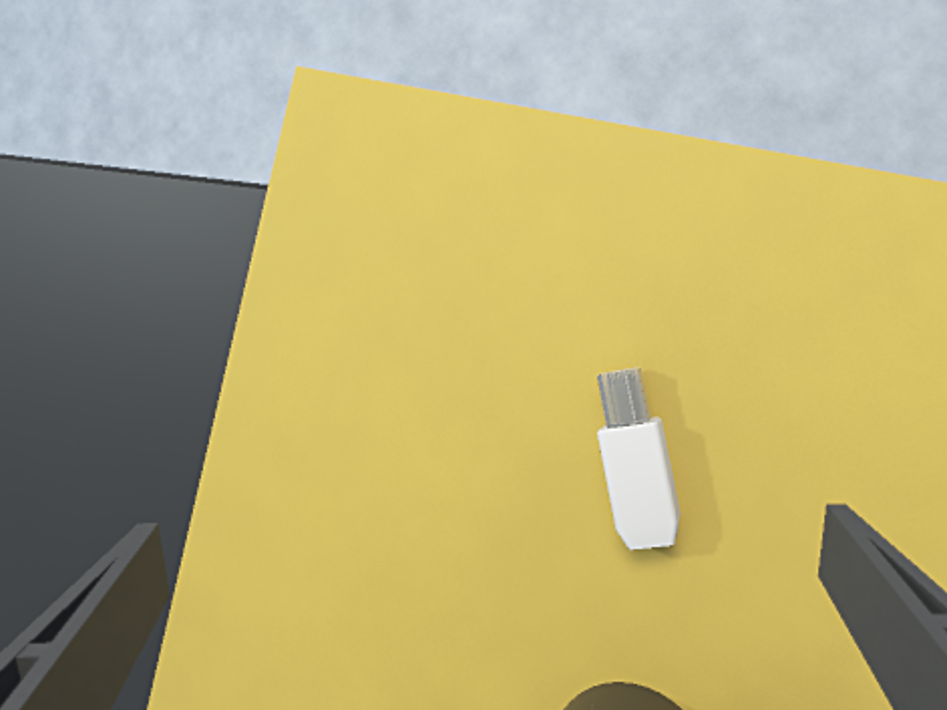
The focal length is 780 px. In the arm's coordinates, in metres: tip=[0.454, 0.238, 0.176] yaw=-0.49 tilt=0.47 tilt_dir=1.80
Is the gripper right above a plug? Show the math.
Plug: at (636, 463)
Going straight down, the gripper lands at: (616, 435)
Error right in the picture ≈ 0.005 m
Error up in the picture ≈ -0.007 m
Picture right, in the arm's axes = (cos(yaw), sin(yaw)) = (cos(-0.49), sin(-0.49)) = (0.882, -0.471)
Picture up, in the arm's axes = (-sin(yaw), cos(yaw)) = (0.471, 0.882)
Move = error right * picture right + error up * picture up = 0.005 * (0.882, -0.471) + (-0.007) * (0.471, 0.882) = (0.001, -0.009) m
Target = tip + move = (0.454, 0.238) + (0.001, -0.009) = (0.455, 0.229) m
Length of the move = sqrt(0.001^2 + (-0.009)^2) = 0.009 m
Lined up (within 0.02 m)? 0.009 < 0.02, so yes
